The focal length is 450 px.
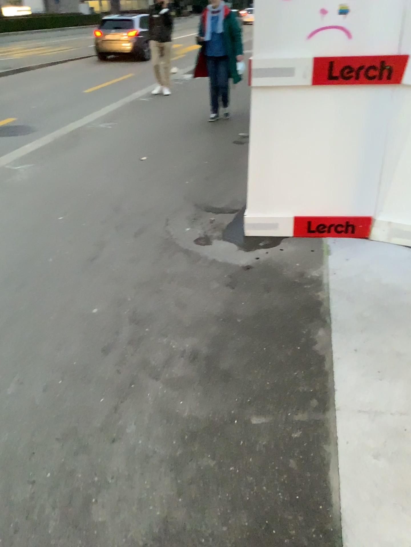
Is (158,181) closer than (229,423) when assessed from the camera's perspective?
No

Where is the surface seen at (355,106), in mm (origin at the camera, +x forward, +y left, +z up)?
(2639, -877, 937)

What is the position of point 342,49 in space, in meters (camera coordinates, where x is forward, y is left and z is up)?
(2.50, -0.76, 1.21)

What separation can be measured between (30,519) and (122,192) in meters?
3.04

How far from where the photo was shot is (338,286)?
8.30 ft

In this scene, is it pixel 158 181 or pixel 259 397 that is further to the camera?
pixel 158 181

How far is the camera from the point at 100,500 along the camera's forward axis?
1.47m

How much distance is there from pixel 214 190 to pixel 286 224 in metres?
1.10

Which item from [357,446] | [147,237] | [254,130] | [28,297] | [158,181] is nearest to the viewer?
[357,446]

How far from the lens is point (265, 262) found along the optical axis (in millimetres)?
2805

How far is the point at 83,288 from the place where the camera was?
2.67 metres

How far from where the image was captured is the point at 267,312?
235cm

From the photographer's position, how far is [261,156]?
2.89m

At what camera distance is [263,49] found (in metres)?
2.58

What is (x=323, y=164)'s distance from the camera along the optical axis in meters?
2.85

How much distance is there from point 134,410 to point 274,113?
1902 millimetres

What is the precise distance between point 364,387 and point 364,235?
1.40 metres

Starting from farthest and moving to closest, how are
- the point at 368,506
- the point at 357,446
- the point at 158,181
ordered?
1. the point at 158,181
2. the point at 357,446
3. the point at 368,506

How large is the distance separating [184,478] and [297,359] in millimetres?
755

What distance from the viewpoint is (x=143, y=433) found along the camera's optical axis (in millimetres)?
1700

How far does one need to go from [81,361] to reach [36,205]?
7.52 ft

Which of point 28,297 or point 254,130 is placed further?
point 254,130

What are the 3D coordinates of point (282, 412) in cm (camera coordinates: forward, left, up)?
(175, -30, -56)
